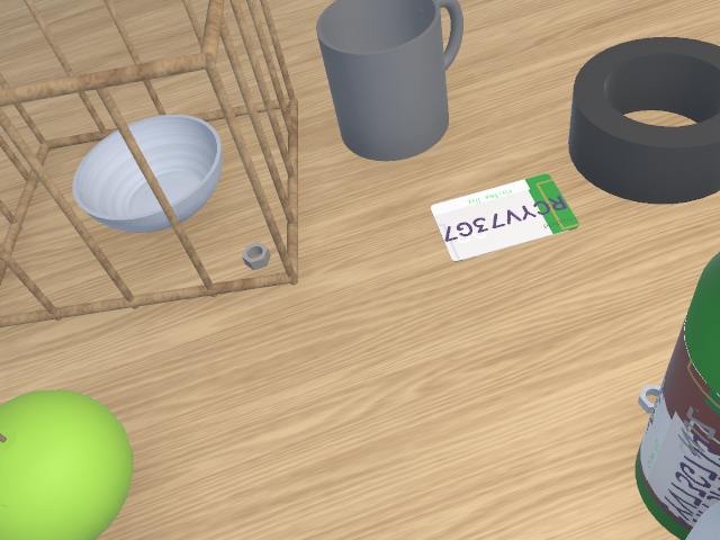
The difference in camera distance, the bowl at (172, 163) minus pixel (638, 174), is 4.3in.
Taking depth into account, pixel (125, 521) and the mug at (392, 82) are 12.3in apart.
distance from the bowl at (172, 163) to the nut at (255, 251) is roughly 4.9in
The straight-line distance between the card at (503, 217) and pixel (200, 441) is 9.4in.
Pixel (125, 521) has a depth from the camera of 14.3in.
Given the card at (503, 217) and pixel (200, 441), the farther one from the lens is the card at (503, 217).
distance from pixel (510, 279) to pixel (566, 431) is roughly 4.1in
